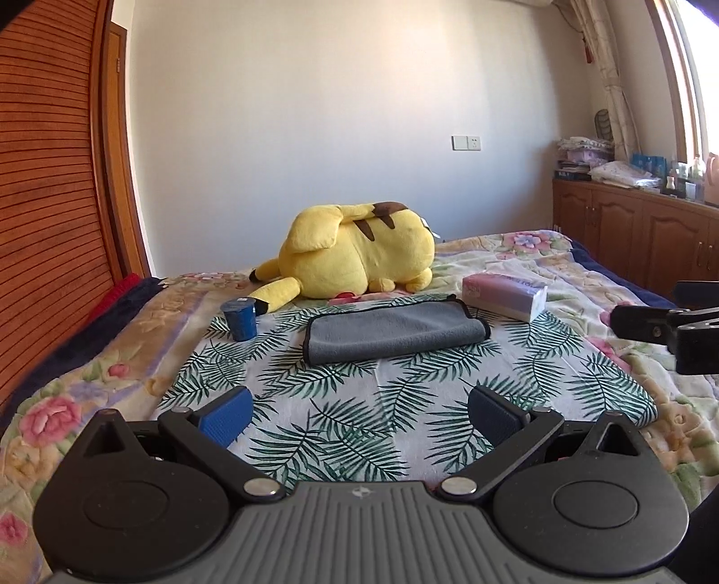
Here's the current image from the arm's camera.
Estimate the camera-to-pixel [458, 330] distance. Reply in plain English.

That's 1.7 feet.

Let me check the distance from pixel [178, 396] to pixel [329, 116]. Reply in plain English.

Around 5.2 feet, point to point.

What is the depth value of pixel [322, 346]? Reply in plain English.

1.6 feet, roughly.

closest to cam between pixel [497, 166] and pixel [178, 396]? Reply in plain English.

It's pixel [178, 396].

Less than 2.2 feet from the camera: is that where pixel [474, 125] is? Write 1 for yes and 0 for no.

0

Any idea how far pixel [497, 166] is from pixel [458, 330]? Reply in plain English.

My estimate is 5.2 feet.

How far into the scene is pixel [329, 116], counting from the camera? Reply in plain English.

Roughly 5.0 feet.

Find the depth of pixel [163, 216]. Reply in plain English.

5.4 feet, roughly.

